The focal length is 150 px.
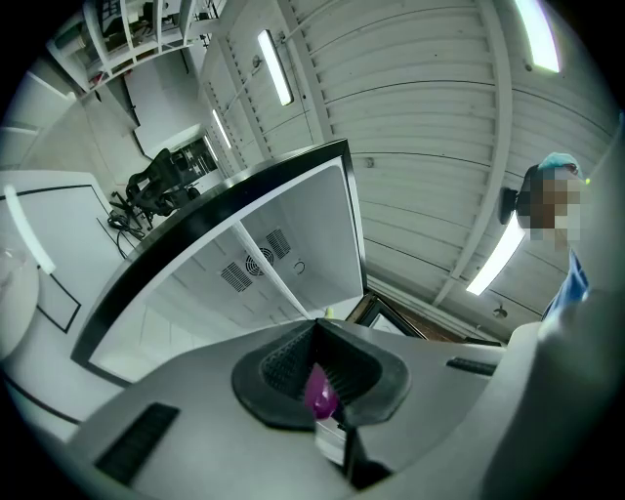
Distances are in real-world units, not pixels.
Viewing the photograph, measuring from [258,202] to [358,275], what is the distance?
300 mm

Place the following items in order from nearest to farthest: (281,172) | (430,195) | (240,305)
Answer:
1. (281,172)
2. (240,305)
3. (430,195)

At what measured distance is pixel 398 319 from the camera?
35.4 centimetres

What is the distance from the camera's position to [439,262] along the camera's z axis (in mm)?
1868

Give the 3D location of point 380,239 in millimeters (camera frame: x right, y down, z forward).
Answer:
(1199, -152, 2568)

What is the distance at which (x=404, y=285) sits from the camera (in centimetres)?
280.8

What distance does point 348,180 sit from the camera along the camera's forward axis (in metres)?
0.212

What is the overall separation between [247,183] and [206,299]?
0.336 meters

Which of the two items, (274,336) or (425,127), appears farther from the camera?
(425,127)

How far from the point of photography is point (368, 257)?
10.312ft

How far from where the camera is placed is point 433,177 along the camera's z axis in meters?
1.299

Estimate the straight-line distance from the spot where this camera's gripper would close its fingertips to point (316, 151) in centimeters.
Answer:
17.8

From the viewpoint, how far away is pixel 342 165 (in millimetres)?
195

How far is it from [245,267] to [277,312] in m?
0.190

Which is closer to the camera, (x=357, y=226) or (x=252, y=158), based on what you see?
(x=357, y=226)

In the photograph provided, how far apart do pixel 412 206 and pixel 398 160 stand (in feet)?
2.065

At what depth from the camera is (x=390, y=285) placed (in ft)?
9.937

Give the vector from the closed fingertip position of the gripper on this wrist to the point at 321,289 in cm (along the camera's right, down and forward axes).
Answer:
(1.5, 8.2, 35.8)

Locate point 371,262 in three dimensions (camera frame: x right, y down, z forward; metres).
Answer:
(1.264, 0.316, 3.158)

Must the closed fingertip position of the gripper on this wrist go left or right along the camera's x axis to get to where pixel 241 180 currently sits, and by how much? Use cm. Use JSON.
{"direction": "left", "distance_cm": 7.7}

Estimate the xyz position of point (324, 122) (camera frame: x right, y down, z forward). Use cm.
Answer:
(13.7, -173.9, 167.8)

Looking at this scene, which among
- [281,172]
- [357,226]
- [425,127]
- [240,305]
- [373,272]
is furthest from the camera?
[373,272]

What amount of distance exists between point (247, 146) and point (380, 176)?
345.0 centimetres

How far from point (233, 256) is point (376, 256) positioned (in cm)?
298.9

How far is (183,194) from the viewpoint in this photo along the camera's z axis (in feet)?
6.812

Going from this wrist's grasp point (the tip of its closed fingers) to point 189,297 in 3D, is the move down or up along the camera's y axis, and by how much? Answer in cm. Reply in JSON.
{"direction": "down", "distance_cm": 6.3}

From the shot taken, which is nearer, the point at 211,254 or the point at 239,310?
the point at 211,254
